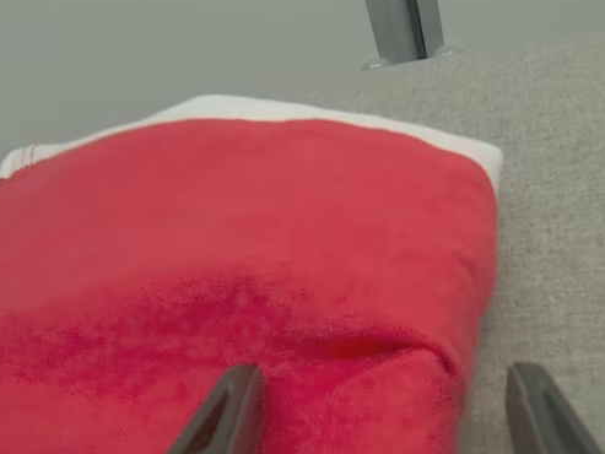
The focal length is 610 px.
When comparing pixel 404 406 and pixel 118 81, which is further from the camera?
pixel 118 81

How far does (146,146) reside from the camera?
16.1cm

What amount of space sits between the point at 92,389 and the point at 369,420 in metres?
0.05

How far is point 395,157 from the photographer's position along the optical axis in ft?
0.44

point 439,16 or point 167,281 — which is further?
point 439,16

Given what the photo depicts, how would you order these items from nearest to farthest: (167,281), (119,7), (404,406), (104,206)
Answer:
(404,406)
(167,281)
(104,206)
(119,7)

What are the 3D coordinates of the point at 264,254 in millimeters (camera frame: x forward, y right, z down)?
(107, -6, 5)

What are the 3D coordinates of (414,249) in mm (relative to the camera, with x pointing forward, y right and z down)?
(109, 20, 4)

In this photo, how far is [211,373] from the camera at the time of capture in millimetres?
101

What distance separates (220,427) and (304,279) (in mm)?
29

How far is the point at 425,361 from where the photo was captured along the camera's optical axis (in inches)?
3.56

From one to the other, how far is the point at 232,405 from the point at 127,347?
0.03 meters

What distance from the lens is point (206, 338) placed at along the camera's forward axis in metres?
0.10

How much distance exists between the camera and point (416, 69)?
0.881 ft

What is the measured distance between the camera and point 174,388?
0.10 metres

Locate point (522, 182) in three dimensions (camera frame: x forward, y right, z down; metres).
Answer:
(0.168, 0.062, -0.013)

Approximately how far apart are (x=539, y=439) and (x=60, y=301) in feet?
0.28

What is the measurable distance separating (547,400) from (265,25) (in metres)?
0.58

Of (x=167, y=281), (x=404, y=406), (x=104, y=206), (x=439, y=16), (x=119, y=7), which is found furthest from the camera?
(x=119, y=7)

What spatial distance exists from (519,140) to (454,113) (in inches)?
1.44

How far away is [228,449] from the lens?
0.08 m

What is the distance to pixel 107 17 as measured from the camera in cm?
65.2

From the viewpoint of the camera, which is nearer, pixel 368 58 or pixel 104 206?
pixel 104 206
